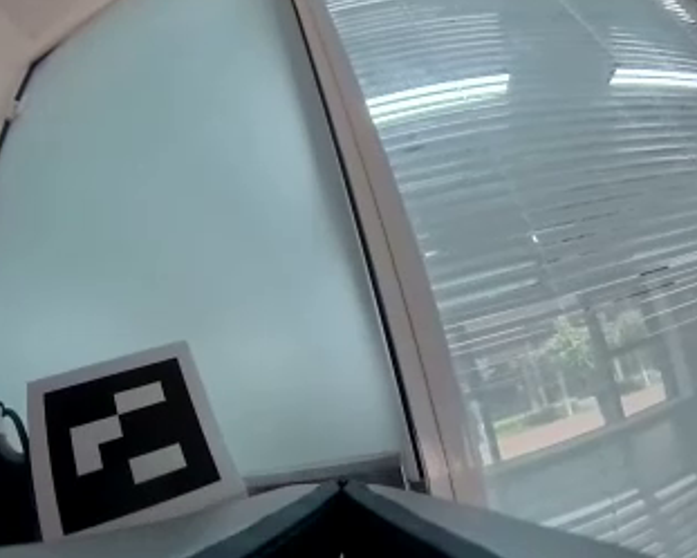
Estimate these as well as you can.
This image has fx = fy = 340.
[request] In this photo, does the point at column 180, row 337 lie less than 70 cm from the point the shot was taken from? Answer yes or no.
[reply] Yes.
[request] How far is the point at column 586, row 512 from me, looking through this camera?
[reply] 28.2 cm.
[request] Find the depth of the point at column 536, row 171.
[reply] 42.0 cm.
